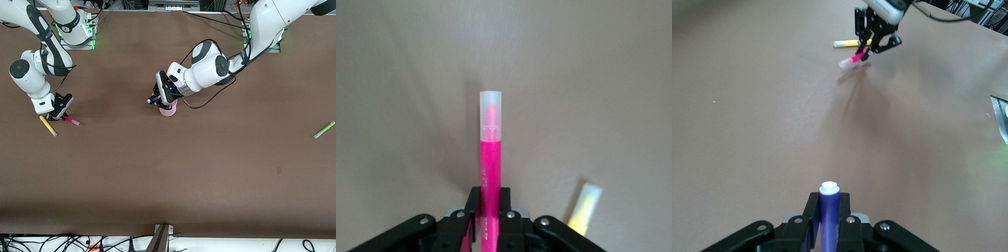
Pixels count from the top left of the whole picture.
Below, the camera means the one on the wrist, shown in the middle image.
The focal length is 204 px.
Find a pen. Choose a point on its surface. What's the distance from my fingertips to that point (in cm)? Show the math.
Where the fingertips would meet: at (492, 200), depth: about 16.4 cm
Pen: at (488, 173), depth: about 14.3 cm
Ahead = object depth - fingertip depth = 14.3 - 16.4 = -2.1 cm
Right of the fingertips: about -0.1 cm
Down from the fingertips: about -2.7 cm
Total distance = sqrt(ahead^2 + right^2 + down^2) = sqrt((-2.1)^2 + (-0.1)^2 + (-2.7)^2) = 3.4 cm
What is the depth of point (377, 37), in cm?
15.7
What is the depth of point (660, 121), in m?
0.19
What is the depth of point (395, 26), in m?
0.16
